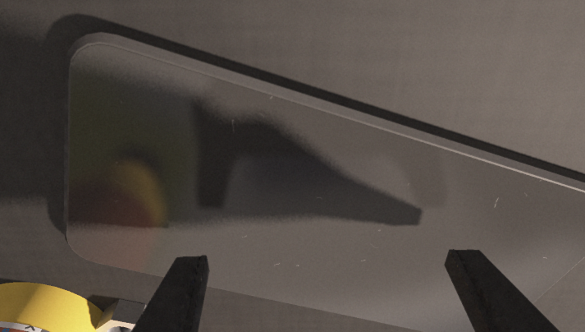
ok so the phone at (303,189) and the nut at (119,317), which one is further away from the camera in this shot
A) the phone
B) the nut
B

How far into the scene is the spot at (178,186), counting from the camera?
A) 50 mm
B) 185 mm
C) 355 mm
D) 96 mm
D

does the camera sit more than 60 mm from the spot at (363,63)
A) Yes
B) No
A

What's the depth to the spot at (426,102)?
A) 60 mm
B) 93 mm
B

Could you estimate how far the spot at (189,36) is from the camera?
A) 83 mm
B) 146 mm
A

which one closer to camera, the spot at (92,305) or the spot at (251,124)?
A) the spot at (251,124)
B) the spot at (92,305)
A

